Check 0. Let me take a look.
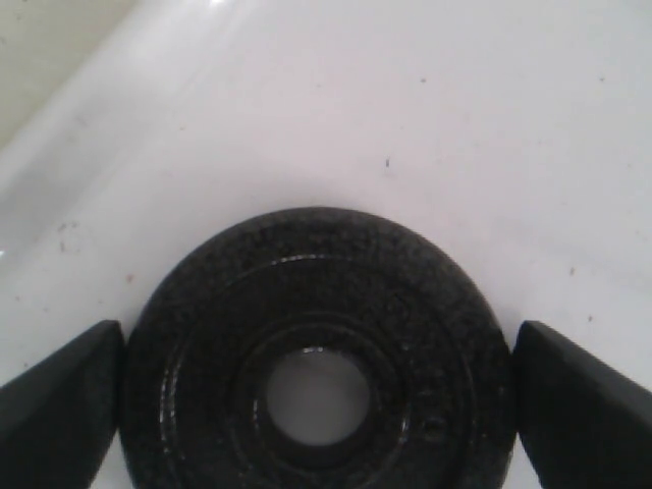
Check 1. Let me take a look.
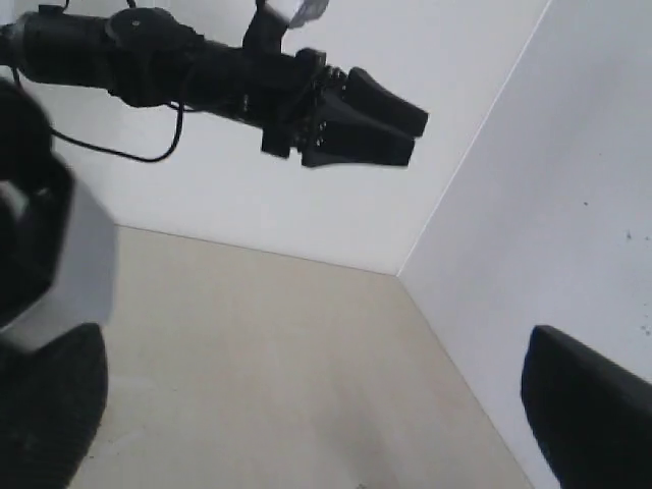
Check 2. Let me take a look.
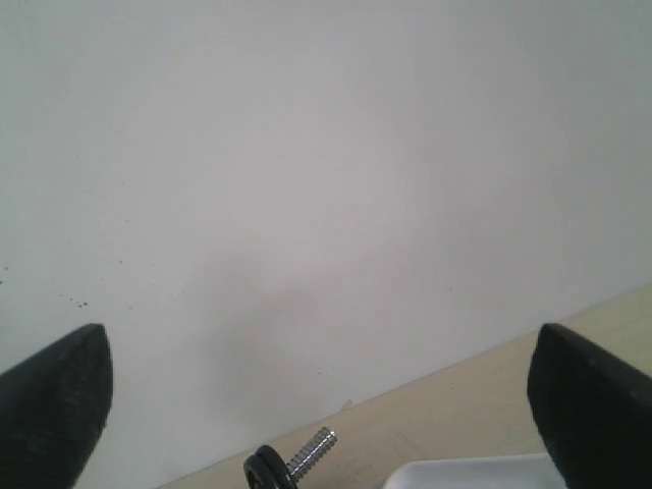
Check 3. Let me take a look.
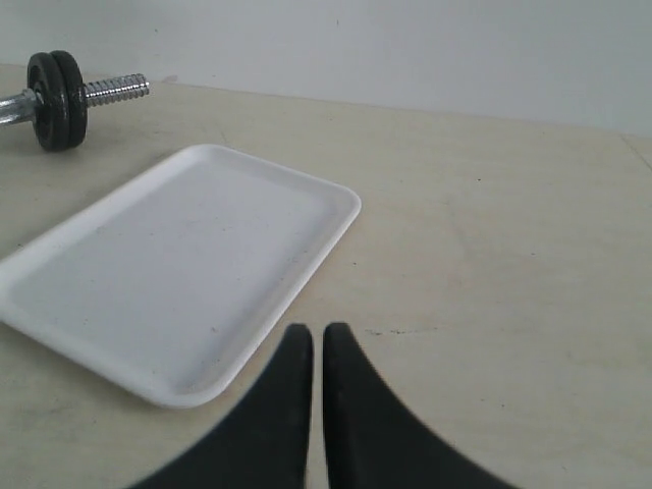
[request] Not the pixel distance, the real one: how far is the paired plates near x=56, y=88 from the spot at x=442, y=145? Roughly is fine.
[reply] 41 centimetres
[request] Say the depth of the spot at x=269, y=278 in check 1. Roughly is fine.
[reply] 105 centimetres
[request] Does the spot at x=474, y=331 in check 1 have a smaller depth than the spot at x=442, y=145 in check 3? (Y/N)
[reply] N
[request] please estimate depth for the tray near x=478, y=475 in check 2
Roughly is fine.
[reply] 49 centimetres
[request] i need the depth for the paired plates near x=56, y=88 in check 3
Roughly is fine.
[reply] 45 centimetres
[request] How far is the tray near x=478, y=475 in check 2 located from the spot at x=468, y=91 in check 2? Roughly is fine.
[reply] 43 centimetres
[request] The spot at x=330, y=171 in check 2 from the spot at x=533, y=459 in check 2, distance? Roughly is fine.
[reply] 39 centimetres
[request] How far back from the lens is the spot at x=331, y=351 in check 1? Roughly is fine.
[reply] 93 centimetres
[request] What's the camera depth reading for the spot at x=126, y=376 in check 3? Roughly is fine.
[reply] 30 centimetres
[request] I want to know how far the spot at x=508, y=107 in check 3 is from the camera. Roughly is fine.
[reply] 65 centimetres
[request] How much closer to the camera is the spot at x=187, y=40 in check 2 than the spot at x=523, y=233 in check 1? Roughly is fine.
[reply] 30 centimetres
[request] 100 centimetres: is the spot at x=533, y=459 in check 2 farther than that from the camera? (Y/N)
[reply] N
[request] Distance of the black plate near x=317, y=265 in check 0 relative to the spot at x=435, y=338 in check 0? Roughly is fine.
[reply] 3 centimetres
